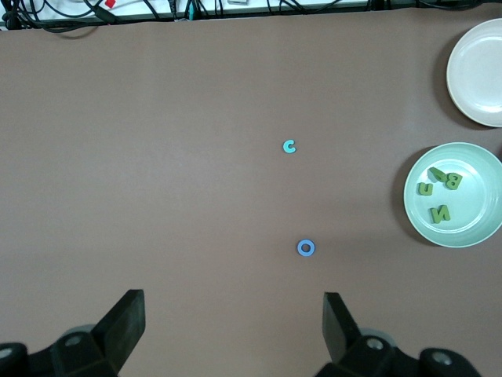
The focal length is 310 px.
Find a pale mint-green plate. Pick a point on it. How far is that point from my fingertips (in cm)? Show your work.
Where the fingertips would meet: pixel (234, 307), depth ≈ 16.4 cm
Pale mint-green plate: pixel (474, 204), depth ≈ 58.6 cm
Ahead = object depth - fingertip depth = 58.6 - 16.4 = 42.2 cm
Right of the fingertips ≈ 44.1 cm
Down from the fingertips ≈ -3.8 cm
Straight-line distance = sqrt(ahead^2 + right^2 + down^2) = sqrt(42.2^2 + 44.1^2 + (-3.8)^2) = 61.2 cm
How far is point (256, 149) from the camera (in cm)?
60.4
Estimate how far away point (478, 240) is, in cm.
57.4
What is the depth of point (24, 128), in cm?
61.9
